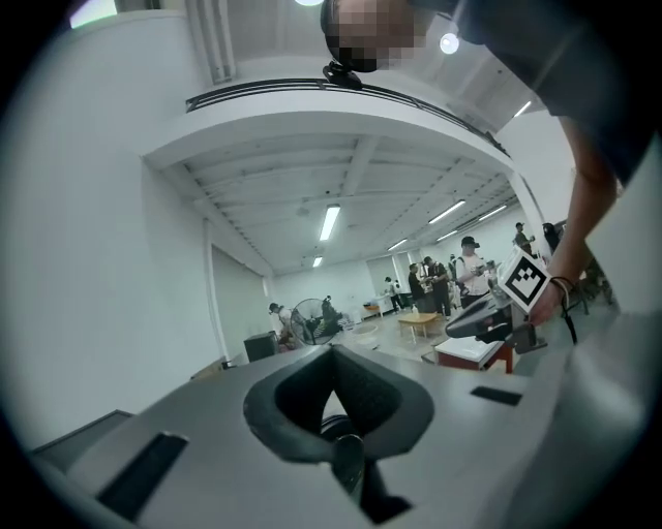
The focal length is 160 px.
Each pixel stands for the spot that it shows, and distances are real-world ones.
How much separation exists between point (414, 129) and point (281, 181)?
164.5cm

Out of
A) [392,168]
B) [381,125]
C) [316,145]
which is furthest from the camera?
[392,168]

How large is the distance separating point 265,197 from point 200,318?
177.6 centimetres

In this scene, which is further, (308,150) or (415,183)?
(415,183)

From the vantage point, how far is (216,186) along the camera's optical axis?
159.4 cm

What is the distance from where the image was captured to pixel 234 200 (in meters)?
1.938

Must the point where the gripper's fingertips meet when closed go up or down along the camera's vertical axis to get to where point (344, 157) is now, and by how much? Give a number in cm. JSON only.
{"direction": "up", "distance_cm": 139.7}

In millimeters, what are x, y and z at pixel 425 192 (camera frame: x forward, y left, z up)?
(2625, -1869, 1431)

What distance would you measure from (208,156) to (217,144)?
0.489m

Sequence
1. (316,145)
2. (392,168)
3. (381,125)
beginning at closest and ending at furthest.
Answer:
1. (381,125)
2. (316,145)
3. (392,168)

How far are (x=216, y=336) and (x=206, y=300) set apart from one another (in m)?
0.437

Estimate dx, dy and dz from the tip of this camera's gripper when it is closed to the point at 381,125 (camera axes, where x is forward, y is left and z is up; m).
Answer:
(0.962, -0.442, 1.297)

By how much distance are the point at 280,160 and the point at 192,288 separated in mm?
1693

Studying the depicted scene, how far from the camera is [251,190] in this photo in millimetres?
1873

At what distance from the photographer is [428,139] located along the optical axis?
1.234 metres

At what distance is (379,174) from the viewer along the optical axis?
2.060 metres

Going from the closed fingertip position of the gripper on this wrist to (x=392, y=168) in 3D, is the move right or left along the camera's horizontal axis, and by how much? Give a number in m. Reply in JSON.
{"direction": "right", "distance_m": 0.904}

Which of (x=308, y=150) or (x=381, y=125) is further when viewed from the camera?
(x=308, y=150)

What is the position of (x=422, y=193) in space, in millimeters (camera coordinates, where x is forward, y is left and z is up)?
(2629, -1795, 1401)

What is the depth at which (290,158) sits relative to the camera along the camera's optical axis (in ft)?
5.120

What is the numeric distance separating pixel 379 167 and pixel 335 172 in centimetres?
62.4

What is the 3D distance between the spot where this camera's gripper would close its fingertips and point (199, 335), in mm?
1793

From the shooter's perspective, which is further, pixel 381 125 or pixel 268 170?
pixel 268 170

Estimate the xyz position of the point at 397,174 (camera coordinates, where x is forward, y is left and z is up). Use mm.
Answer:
(2100, -1039, 1413)

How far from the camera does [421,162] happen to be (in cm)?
189.4

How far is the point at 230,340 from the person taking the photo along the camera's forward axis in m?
1.822

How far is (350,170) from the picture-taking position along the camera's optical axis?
1905 millimetres
